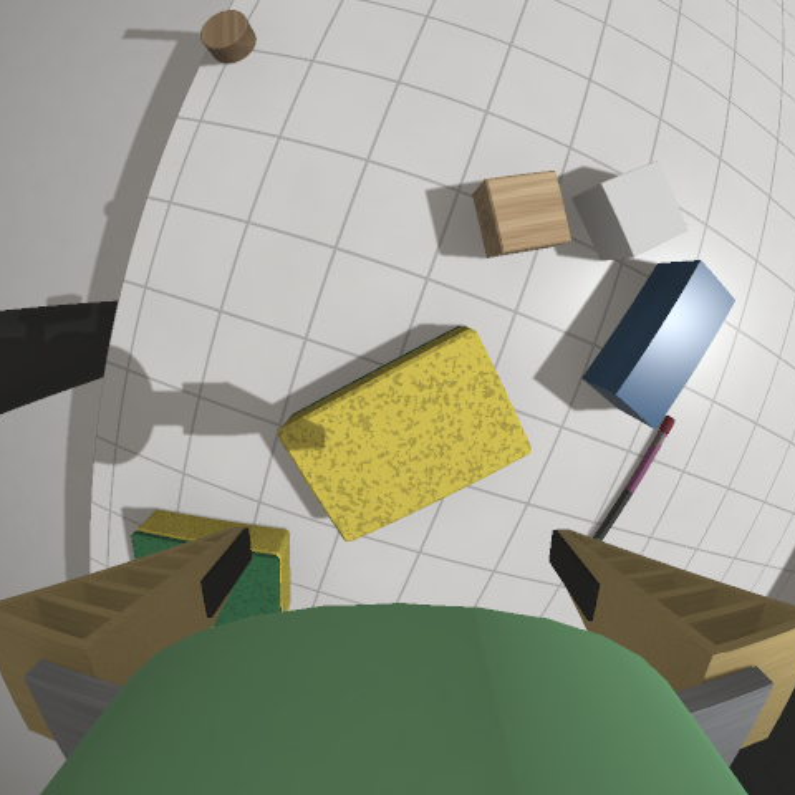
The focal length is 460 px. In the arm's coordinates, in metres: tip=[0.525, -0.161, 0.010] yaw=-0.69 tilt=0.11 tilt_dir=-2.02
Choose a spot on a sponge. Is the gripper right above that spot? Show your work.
Sponge: at (406, 434)
Where the gripper would land: (395, 434)
Gap right in the image ~ 0.006 m
Gap up in the image ~ -0.001 m
Image right, in the arm's axes = (cos(yaw), sin(yaw)) = (cos(-0.69), sin(-0.69)) = (0.771, -0.637)
Image up, in the arm's axes = (-sin(yaw), cos(yaw)) = (0.637, 0.771)
Move = gap right * image right + gap up * image up = 0.006 * (0.771, -0.637) + (-0.001) * (0.637, 0.771) = (0.004, -0.005) m
Target = tip + move = (0.525, -0.161) + (0.004, -0.005) = (0.529, -0.166) m
Length of the move = sqrt(0.004**2 + (-0.005)**2) = 0.006 m
Lined up (within 0.02 m)? 0.006 < 0.02, so yes
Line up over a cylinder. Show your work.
Cylinder: at (229, 37)
Where the gripper would land: (395, 434)
Gap right in the image ~ -0.094 m
Gap up in the image ~ 0.224 m
Image right, in the arm's axes = (cos(yaw), sin(yaw)) = (cos(-0.69), sin(-0.69)) = (0.771, -0.637)
Image up, in the arm's axes = (-sin(yaw), cos(yaw)) = (0.637, 0.771)
Move = gap right * image right + gap up * image up = -0.094 * (0.771, -0.637) + 0.224 * (0.637, 0.771) = (0.070, 0.233) m
Target = tip + move = (0.525, -0.161) + (0.070, 0.233) = (0.595, 0.072) m
Length of the move = sqrt(0.070**2 + 0.233**2) = 0.243 m
Already lined up (within 0.02 m)? 0.243 >= 0.02, so no
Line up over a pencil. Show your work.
Pencil: at (635, 477)
Where the gripper would land: (395, 434)
Gap right in the image ~ 0.156 m
Gap up in the image ~ -0.040 m
Image right, in the arm's axes = (cos(yaw), sin(yaw)) = (cos(-0.69), sin(-0.69)) = (0.771, -0.637)
Image up, in the arm's axes = (-sin(yaw), cos(yaw)) = (0.637, 0.771)
Move = gap right * image right + gap up * image up = 0.156 * (0.771, -0.637) + (-0.040) * (0.637, 0.771) = (0.095, -0.130) m
Target = tip + move = (0.525, -0.161) + (0.095, -0.130) = (0.620, -0.291) m
Length of the move = sqrt(0.095**2 + (-0.130)**2) = 0.161 m
Already lined up (within 0.02 m)? 0.161 >= 0.02, so no
